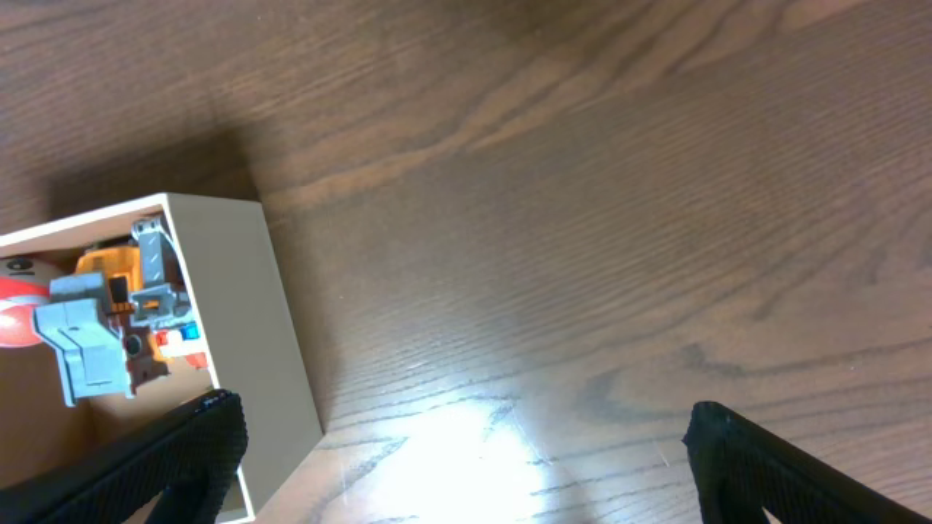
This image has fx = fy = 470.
To be level with the red ball at (26, 275), the gripper must still advance 19.1 centimetres.
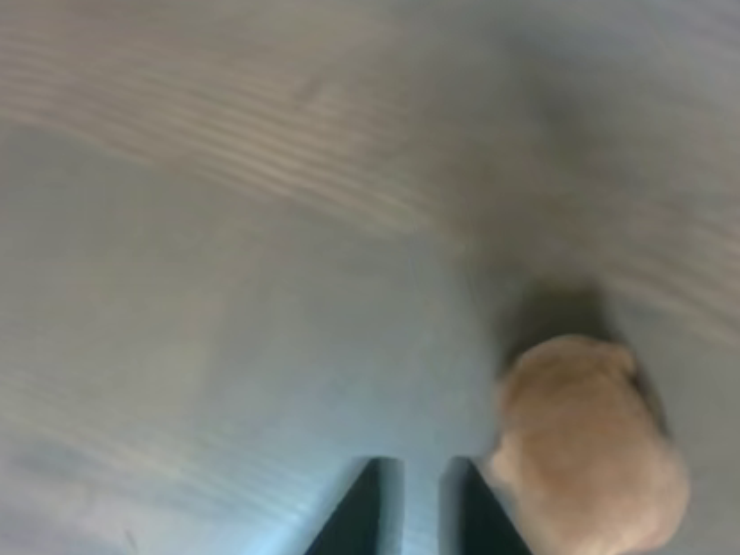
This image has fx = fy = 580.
To be level with the brown plush animal at (589, 466), the gripper must still advance 11.8 centimetres.
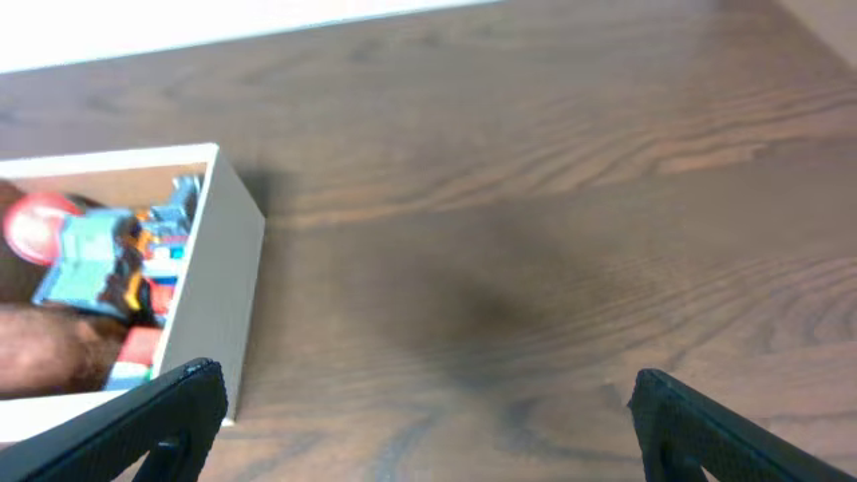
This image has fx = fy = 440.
To be level with the red ball at (34, 221), the gripper must still advance 22.9 centimetres.
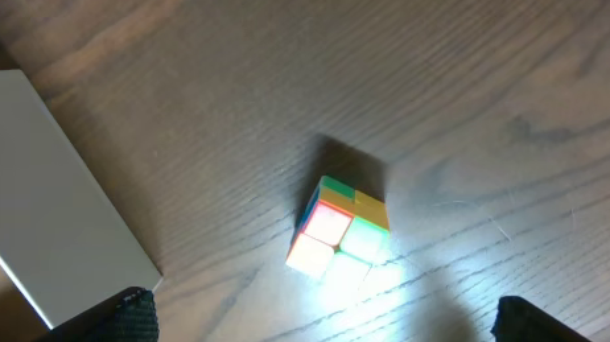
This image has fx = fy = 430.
To be level with the coloured cube at (345, 225), the gripper must still advance 15.2 centimetres.
